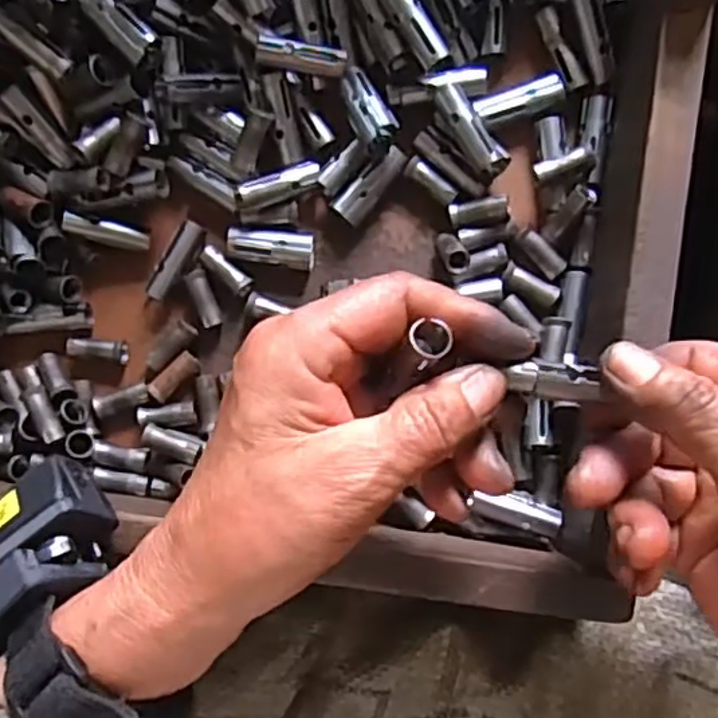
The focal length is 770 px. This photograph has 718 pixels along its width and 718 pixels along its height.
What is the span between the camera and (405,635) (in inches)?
13.05

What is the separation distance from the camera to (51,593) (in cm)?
24.0

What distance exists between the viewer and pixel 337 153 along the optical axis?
32.9 cm

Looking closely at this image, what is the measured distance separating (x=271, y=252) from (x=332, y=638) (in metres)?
0.17

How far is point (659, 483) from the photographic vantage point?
25.5 centimetres

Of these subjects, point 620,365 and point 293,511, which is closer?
point 293,511

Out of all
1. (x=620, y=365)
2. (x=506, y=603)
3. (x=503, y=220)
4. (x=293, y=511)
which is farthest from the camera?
(x=503, y=220)

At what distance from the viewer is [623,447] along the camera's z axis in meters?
0.25

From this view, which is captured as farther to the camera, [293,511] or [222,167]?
[222,167]

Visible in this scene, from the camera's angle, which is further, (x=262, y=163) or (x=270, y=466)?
(x=262, y=163)

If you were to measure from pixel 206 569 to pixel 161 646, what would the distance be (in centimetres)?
2.8

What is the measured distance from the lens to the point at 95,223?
325 mm

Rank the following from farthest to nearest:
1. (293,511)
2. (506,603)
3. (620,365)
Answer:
(506,603) → (620,365) → (293,511)

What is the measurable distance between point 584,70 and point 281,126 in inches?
5.07

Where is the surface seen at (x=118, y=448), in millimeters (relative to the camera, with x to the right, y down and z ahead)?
(-104, 39, 327)

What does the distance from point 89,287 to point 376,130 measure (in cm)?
14.1

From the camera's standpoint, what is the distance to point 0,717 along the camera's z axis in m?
0.22

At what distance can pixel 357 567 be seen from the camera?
0.28m

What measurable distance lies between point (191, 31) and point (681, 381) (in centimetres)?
23.5

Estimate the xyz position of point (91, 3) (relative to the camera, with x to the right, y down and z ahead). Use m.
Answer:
(-0.103, -0.137, 0.298)

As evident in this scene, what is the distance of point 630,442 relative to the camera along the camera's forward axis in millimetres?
255

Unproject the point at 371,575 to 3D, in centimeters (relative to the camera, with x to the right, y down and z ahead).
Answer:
(0.4, 7.8, 27.6)

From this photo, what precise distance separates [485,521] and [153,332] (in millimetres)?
166
